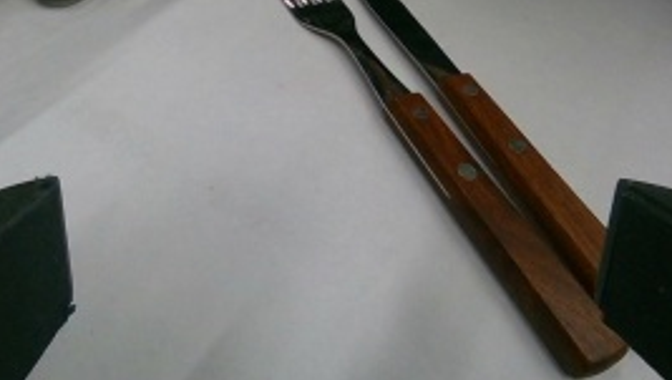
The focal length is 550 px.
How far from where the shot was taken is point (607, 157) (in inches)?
7.76

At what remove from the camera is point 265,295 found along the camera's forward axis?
14.2 cm

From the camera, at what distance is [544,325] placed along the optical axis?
14.4 cm

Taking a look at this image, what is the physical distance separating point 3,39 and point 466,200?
0.17 metres

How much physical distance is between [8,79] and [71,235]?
6.9 cm

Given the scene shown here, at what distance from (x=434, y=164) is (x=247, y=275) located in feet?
0.22

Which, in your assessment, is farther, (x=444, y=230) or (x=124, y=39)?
(x=124, y=39)

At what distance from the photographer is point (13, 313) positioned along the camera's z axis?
6.7 centimetres

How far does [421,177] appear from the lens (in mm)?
176

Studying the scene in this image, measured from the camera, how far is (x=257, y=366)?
5.14 inches

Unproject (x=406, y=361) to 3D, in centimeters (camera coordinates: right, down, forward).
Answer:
(1.7, 4.2, 13.8)

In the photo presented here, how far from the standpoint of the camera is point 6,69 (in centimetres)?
17.4

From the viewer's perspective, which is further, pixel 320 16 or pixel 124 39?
pixel 320 16

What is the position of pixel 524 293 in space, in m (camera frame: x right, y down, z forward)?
(0.048, 0.026, 0.148)

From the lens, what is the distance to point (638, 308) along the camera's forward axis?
84mm

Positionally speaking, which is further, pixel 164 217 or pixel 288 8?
pixel 288 8

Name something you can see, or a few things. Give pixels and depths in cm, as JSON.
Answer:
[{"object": "fork", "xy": [406, 96], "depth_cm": 18.4}]

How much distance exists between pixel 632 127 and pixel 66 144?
0.647ft
